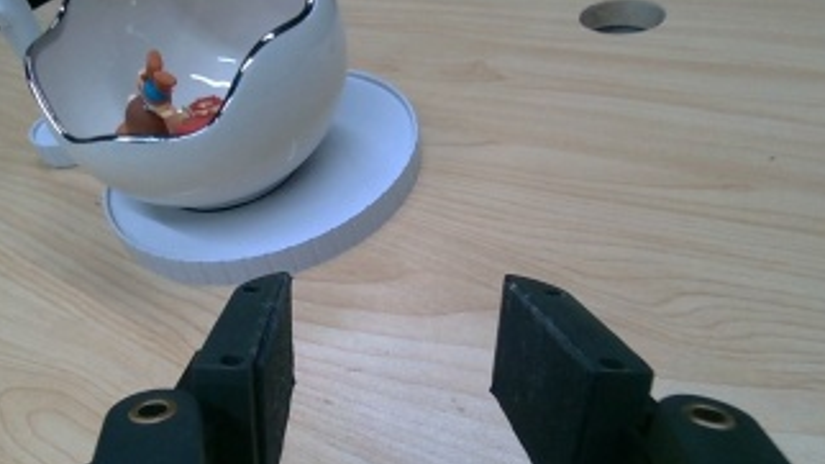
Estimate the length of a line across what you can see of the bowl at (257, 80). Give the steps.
Real size ≈ 12.3 cm
Opposite edges: (37, 101), (336, 101)
Size in pixels = 336 − 37 = 299 px
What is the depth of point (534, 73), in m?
0.32
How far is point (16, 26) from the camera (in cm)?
30.0
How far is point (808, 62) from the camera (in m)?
0.28
